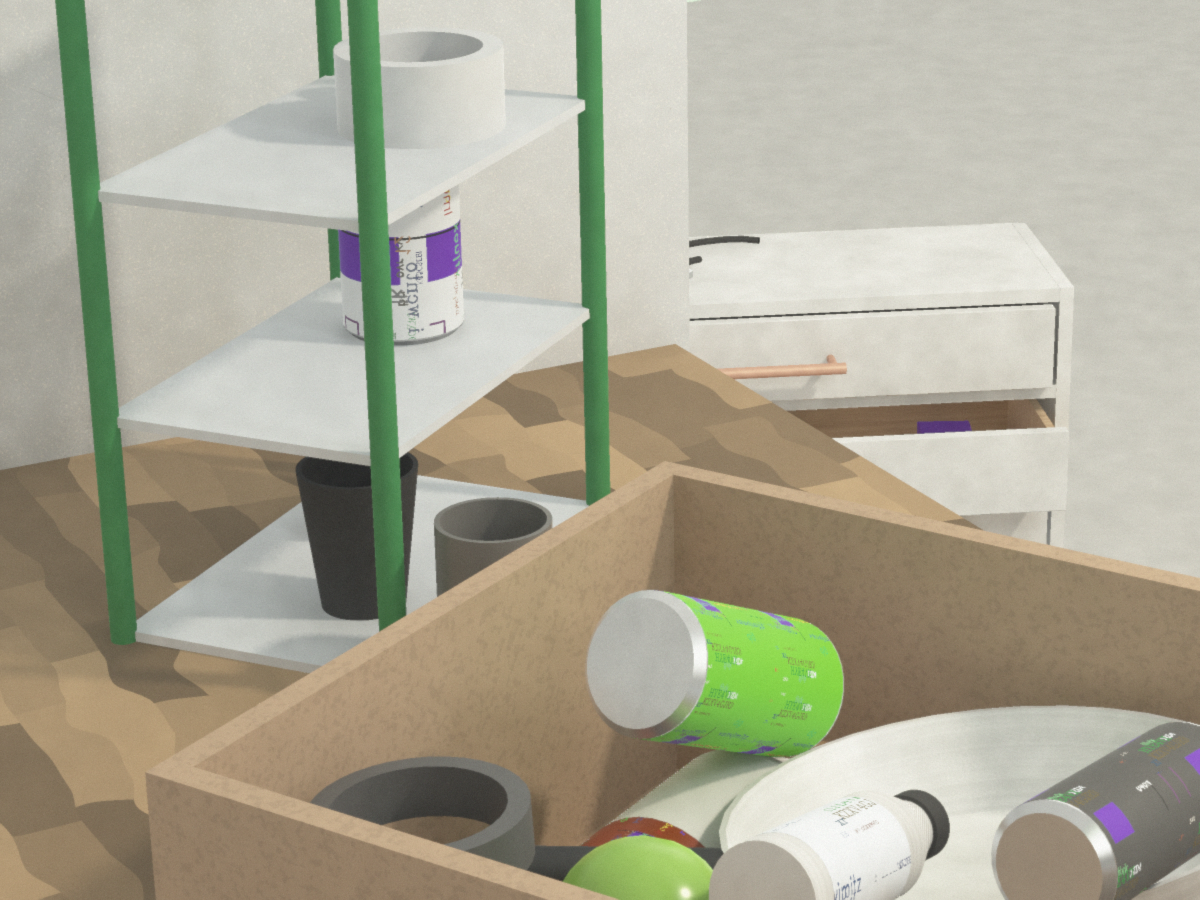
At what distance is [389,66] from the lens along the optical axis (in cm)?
167.5

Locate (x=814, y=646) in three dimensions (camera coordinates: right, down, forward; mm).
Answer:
(99, 91, 1361)

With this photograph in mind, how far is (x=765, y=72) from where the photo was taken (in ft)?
18.70

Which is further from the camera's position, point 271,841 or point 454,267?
point 454,267

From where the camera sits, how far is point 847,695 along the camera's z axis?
147.5cm

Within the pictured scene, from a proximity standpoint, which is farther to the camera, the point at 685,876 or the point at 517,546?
the point at 517,546

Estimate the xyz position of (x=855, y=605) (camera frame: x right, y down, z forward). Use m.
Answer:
(0.126, 0.077, 1.455)

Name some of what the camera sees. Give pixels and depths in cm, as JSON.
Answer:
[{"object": "bottle", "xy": [838, 851], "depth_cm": 113.7}]

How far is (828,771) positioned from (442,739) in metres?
0.18

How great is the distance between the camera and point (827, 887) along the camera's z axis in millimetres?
1119

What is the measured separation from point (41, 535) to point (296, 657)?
0.890ft

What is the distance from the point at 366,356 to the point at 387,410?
3.2cm

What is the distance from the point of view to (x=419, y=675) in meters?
1.33

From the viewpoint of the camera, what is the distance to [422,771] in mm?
1267

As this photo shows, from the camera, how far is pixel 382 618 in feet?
5.36

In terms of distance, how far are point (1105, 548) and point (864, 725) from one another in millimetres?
2086

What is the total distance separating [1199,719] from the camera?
1.37m

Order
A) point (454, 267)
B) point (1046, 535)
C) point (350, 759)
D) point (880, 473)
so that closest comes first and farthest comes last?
point (350, 759)
point (454, 267)
point (880, 473)
point (1046, 535)
